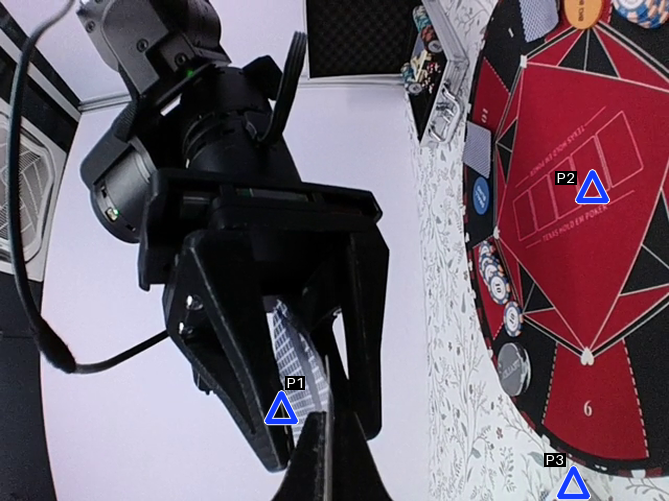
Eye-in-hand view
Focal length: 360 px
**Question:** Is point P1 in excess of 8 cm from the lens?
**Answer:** yep

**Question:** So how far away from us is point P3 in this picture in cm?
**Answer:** 20.2

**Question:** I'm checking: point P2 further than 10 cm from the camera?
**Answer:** yep

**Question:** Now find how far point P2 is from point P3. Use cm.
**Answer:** 24.4

